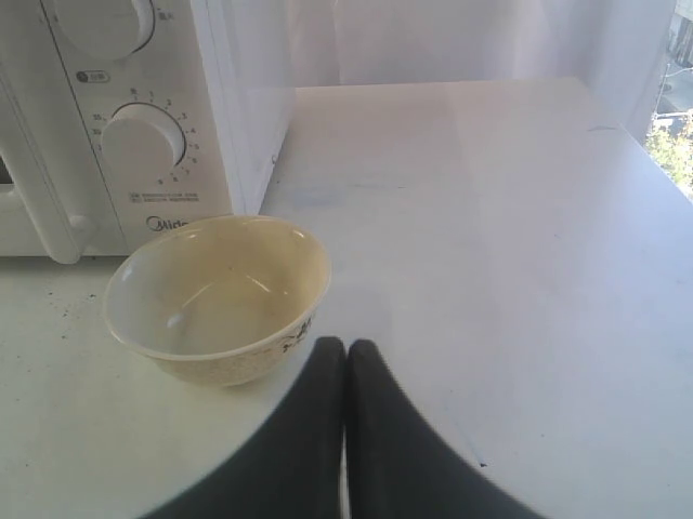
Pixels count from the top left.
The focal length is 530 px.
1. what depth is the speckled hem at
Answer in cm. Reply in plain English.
I can't tell, because I don't see any speckled hem.
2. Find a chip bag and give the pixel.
I can't find the chip bag in this picture.
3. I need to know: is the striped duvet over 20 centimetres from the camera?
The camera can't see the striped duvet from here.
